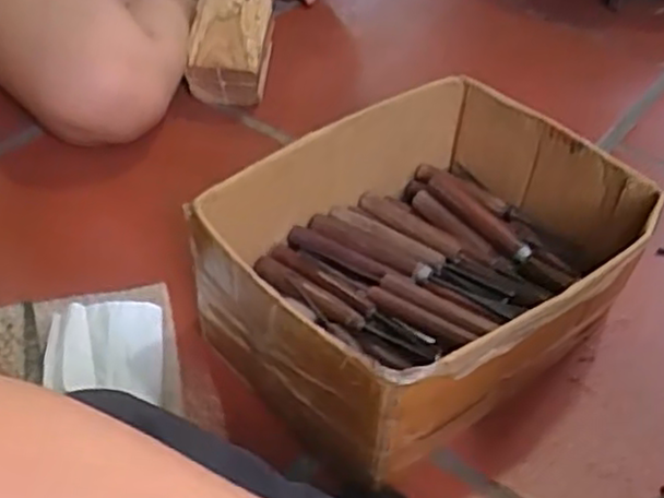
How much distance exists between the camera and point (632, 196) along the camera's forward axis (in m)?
0.64

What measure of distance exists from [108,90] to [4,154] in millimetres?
183

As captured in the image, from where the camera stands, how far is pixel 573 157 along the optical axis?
0.68 meters

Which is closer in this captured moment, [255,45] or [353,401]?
[353,401]

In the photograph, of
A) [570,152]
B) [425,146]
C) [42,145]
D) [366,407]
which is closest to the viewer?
[366,407]

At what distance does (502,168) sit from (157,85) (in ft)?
1.13

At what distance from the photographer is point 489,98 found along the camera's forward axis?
730 millimetres

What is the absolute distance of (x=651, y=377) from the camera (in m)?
0.69

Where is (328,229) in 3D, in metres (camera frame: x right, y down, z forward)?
(-0.003, -0.017, 0.698)

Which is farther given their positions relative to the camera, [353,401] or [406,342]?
[406,342]

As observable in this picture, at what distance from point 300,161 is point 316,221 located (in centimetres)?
6.6

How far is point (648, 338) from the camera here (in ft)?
2.37

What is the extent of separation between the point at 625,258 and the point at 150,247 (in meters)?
0.45

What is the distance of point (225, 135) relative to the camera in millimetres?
911

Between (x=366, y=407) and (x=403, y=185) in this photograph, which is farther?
(x=403, y=185)

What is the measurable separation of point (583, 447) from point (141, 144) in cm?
56.2

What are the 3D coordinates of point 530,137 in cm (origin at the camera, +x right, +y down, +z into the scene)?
(17.9, -10.1, 71.3)

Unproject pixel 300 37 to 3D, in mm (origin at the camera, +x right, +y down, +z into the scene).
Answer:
(-44, -302, 1126)

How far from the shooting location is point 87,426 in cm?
25.0

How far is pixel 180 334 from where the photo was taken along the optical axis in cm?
69.4

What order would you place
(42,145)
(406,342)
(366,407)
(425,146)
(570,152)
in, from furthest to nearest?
1. (42,145)
2. (425,146)
3. (570,152)
4. (406,342)
5. (366,407)

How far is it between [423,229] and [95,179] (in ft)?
1.23

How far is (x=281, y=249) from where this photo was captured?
26.87 inches
